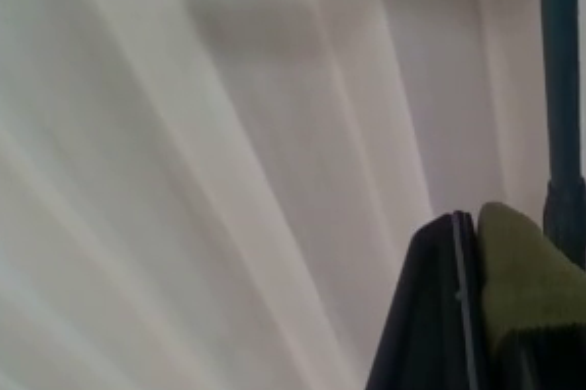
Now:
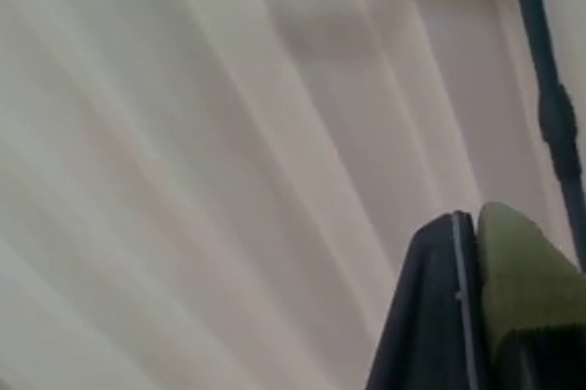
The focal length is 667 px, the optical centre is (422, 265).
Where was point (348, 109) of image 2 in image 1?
[284, 118]
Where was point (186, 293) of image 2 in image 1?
[72, 303]
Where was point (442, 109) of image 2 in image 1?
[401, 128]
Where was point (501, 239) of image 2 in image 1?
on the gripper
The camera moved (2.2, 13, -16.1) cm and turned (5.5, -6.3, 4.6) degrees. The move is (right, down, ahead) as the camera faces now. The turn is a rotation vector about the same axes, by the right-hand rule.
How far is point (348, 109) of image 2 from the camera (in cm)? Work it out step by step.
In image 1: (284, 118)
Lens distortion: small
Corrected for the turn = (284, 118) rotated by (-5.5, 6.3, -4.6) degrees = (352, 194)
Disparity in y = 194 - 109 = 85 px
Pixels from centre = 194 - 265 = -71 px
Depth = (focal length × move down - pixels from centre × move ahead) / disparity = (667 × 13 - (-71) × (-16.1)) / 85 = (8671 - 1143.1) / 85 = 7527.9 / 85 = 88.6 cm
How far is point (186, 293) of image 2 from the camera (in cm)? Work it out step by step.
In image 1: (72, 303)
Lens distortion: small
Corrected for the turn = (72, 303) rotated by (-5.5, 6.3, -4.6) degrees = (164, 388)
Disparity in y = 388 - 293 = 95 px
Pixels from centre = 388 - 265 = 123 px
Depth = (focal length × move down - pixels from centre × move ahead) / disparity = (667 × 13 - 123 × (-16.1)) / 95 = (8671 - (-1980.3)) / 95 = 10651.3 / 95 = 112.1 cm
